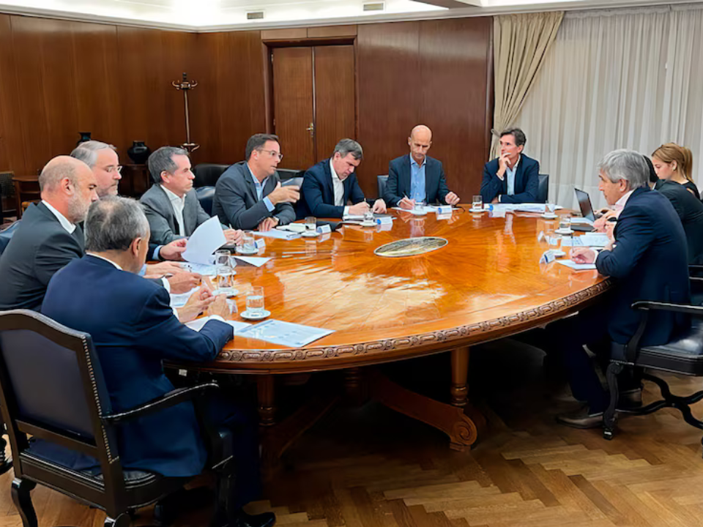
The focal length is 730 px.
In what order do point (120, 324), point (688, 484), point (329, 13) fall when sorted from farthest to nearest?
point (329, 13), point (688, 484), point (120, 324)

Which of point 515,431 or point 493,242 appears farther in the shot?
point 493,242

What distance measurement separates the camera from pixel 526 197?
608cm

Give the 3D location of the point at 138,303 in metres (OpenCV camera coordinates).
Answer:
(-0.62, 0.12, 2.17)

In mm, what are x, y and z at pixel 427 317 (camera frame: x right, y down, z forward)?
(290, 206, 2761)

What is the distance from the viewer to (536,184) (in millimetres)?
6145

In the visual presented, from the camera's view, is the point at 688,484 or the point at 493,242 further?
the point at 493,242

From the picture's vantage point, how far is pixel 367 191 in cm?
1097

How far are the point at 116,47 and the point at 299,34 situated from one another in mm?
2698

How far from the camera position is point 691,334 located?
11.0 feet

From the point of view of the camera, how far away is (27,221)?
2.93 metres

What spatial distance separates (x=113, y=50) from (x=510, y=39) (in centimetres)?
575

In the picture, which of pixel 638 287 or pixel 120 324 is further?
pixel 638 287

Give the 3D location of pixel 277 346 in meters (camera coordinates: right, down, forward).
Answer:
(-0.24, 0.28, 2.44)

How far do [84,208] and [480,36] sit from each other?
744 cm

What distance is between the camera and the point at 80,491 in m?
2.21

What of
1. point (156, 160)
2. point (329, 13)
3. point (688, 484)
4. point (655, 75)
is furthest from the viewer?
point (329, 13)

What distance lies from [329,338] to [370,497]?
0.81m

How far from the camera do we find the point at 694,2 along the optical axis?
815cm

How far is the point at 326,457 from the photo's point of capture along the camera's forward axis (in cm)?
328

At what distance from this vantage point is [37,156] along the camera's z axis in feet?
33.7

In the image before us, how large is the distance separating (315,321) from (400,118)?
26.2ft

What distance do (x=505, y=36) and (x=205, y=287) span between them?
7.40m
